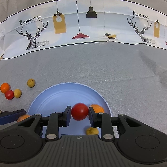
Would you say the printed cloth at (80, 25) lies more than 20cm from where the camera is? Yes
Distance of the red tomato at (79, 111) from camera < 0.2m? Yes
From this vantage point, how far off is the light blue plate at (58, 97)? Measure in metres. Approximately 0.250m
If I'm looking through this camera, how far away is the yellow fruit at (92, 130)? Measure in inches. Approximately 7.2in
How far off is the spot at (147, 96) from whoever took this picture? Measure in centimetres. Approximately 24.8cm
